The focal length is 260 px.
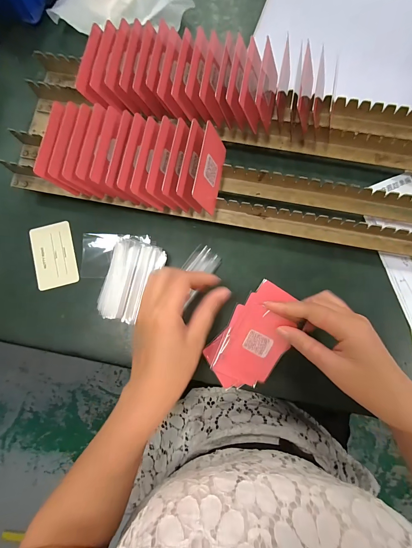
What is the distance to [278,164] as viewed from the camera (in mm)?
361

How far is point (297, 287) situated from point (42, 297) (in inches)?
12.90

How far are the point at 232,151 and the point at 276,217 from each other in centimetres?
11.8

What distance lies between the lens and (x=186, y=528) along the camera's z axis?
18.3cm

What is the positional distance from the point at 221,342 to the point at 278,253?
0.133 metres

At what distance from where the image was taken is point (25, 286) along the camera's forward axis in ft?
1.134

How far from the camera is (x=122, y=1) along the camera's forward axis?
1.195 ft

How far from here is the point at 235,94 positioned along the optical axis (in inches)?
15.17

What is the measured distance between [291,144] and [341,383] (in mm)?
285

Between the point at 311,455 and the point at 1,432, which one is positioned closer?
the point at 311,455

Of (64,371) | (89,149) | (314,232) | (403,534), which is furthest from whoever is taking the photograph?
(64,371)

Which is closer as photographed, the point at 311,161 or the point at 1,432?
the point at 311,161

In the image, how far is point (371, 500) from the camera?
0.692 feet

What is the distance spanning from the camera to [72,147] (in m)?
0.279

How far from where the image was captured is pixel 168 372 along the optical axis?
230 millimetres

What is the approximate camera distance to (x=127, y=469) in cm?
25.5

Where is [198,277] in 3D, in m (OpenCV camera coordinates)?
(-0.007, 0.004, 0.261)

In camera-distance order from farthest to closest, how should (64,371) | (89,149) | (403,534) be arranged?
(64,371)
(89,149)
(403,534)

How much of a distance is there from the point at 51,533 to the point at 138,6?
63.1 cm

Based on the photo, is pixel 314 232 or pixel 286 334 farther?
pixel 314 232

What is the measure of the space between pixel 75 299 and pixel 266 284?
0.247 m

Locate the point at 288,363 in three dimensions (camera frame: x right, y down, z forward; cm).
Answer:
(9.8, 10.7, 31.2)

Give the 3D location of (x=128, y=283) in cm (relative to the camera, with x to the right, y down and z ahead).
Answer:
(-9.5, 1.2, 32.3)
